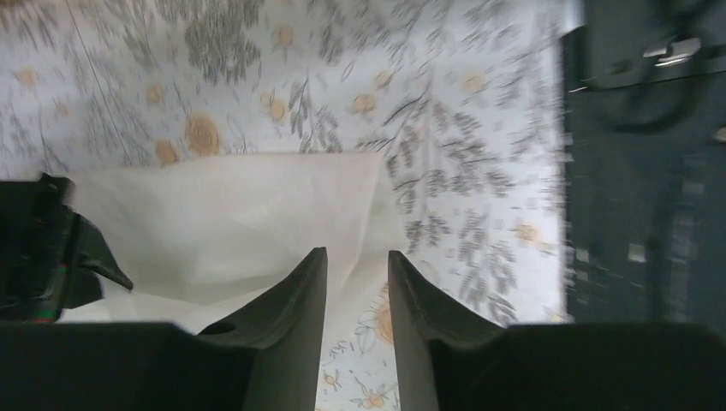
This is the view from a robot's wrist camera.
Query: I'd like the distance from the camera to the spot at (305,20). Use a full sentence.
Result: The distance from the camera to the spot at (305,20) is 231 mm.
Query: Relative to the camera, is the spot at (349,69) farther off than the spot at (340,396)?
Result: no
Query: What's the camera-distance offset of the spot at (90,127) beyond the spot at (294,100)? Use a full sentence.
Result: Compared with the spot at (294,100), the spot at (90,127) is farther from the lens by 55 mm.
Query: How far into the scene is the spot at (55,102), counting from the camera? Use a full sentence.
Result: Measured from the camera, the spot at (55,102) is 306 mm away.
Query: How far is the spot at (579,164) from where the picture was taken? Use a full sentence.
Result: The z-distance from the camera to the spot at (579,164) is 211 mm.
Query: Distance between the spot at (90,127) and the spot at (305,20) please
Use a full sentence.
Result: Measured point to point, the spot at (90,127) and the spot at (305,20) are 210 mm apart.
